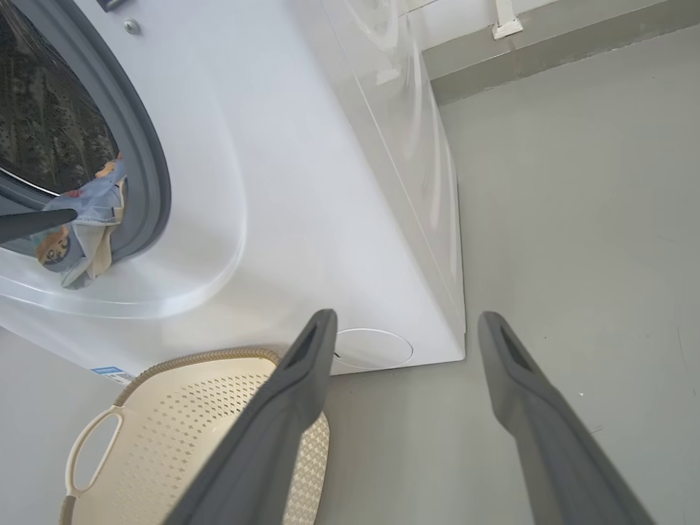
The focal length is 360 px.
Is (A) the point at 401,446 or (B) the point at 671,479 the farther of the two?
(A) the point at 401,446

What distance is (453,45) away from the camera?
0.899 metres

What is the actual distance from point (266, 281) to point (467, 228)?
0.377 m

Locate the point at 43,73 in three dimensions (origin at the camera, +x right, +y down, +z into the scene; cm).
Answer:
(-47.8, -29.6, 59.1)

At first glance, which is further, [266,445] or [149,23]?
[149,23]

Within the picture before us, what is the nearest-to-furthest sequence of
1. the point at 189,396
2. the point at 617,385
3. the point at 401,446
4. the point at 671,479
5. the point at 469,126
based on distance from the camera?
the point at 671,479 → the point at 617,385 → the point at 401,446 → the point at 189,396 → the point at 469,126

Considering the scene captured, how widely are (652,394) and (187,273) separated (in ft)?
1.634

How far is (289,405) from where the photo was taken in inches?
2.84

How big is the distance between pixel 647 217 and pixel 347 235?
0.446 metres

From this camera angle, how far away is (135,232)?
0.353m

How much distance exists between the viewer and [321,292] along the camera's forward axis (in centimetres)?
36.0

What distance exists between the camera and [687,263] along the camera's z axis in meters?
0.384

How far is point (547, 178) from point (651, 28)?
466mm

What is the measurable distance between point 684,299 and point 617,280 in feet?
0.238

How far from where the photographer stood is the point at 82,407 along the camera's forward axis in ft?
2.531

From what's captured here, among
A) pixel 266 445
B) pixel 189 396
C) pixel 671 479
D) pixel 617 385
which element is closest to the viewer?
pixel 266 445

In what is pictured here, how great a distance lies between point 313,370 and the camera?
0.081m

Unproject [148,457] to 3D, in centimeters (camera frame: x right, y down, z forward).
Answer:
(-27.4, 26.7, 51.8)

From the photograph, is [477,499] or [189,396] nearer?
[477,499]

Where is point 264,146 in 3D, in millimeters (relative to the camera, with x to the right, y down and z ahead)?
(-55, -75, 239)

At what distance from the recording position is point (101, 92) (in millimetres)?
248

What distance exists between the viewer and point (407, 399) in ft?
1.510

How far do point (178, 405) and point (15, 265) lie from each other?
0.270 metres
